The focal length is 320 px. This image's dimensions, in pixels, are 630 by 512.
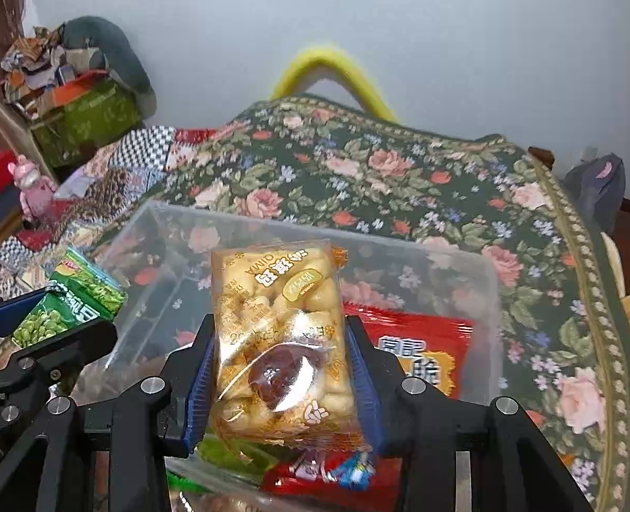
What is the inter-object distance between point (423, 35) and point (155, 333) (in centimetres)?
125.9

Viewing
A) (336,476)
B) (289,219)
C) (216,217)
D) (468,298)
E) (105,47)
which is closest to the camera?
(336,476)

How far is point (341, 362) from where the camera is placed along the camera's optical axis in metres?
0.098

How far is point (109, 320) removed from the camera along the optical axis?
0.121m

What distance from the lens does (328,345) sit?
10.1cm

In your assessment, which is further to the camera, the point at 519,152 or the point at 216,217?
the point at 519,152

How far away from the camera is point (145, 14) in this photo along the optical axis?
3.346 feet

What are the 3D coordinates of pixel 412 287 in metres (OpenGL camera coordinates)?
(0.063, -0.020, -0.202)

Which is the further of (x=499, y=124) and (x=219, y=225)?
(x=499, y=124)

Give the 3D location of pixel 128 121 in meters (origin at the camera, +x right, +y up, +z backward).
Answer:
(-0.936, 0.689, -1.349)

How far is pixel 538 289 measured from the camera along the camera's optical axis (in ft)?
0.851

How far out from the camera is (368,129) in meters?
0.494

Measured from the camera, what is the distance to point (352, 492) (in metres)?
0.121

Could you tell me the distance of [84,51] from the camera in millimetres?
1006

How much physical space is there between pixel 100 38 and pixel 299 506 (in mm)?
1721

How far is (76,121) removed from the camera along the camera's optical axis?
3.407 feet

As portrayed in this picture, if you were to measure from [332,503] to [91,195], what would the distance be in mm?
972

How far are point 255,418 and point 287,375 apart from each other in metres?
0.017

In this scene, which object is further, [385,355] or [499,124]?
[499,124]

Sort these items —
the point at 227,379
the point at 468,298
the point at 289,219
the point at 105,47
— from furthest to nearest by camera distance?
the point at 105,47 → the point at 289,219 → the point at 468,298 → the point at 227,379

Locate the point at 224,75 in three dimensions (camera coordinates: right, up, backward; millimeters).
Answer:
(-383, 801, -1229)

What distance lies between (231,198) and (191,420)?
0.308m

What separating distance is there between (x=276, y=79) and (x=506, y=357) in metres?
1.329
